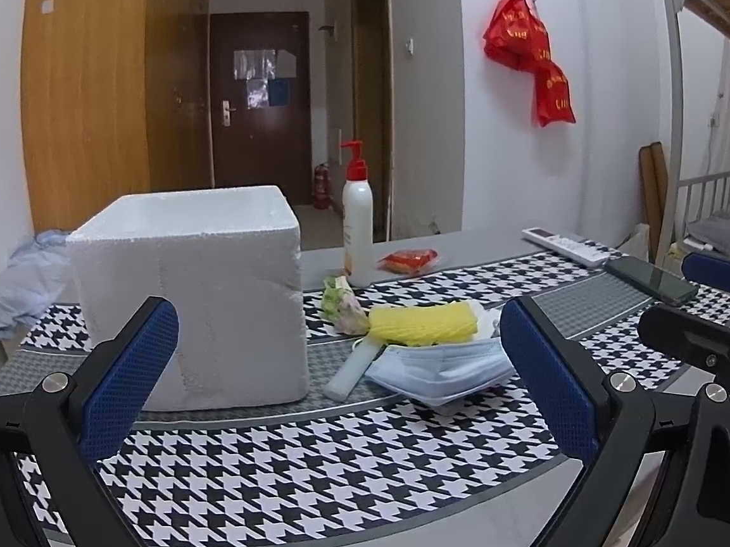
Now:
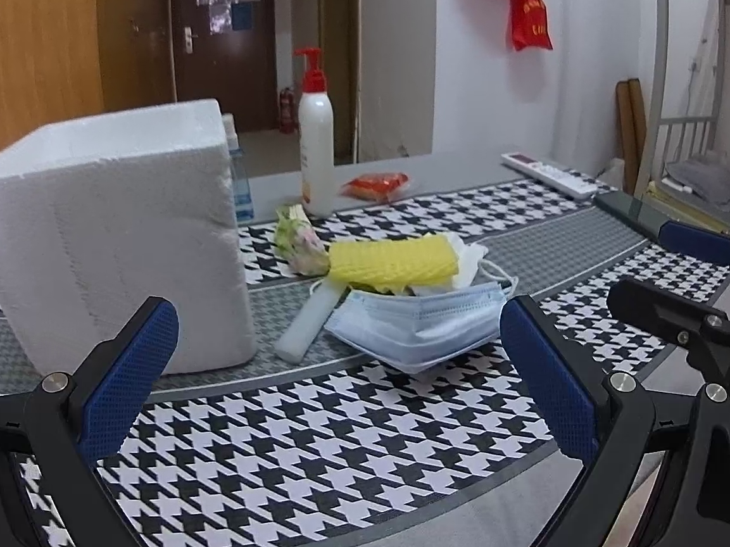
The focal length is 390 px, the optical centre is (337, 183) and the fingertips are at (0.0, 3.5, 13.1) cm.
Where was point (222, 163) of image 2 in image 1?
[295, 241]
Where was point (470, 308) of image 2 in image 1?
[485, 354]
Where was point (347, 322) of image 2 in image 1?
[384, 369]
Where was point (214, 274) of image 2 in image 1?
[282, 326]
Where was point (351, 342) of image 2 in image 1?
[387, 384]
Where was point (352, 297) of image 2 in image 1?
[389, 350]
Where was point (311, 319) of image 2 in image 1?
[354, 368]
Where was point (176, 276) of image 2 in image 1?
[252, 327]
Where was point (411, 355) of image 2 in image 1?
[436, 390]
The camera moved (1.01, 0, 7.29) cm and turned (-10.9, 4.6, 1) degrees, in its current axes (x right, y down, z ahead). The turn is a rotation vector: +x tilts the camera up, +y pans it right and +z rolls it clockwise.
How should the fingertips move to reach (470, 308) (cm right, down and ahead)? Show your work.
Match in image 1: (485, 354)
Lens distortion: too large to triangulate
Depth by eye ≈ 23.9 cm
Right of the camera ≈ 8.8 cm
Down from the camera ≈ 8.3 cm
Offset = (right, down, depth) - fingertips = (8.8, 8.3, 23.9) - (0.0, 3.5, 13.1) = (8.8, 4.8, 10.8) cm
If I closed now, would that point be between the fingertips? no
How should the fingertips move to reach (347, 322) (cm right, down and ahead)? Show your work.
Match in image 1: (384, 369)
Lens distortion: too large to triangulate
Depth by eye ≈ 26.4 cm
Right of the camera ≈ 0.7 cm
Down from the camera ≈ 9.9 cm
Offset = (right, down, depth) - fingertips = (0.7, 9.9, 26.4) - (0.0, 3.5, 13.1) = (0.7, 6.4, 13.3) cm
If I closed now, would that point be between the fingertips? no
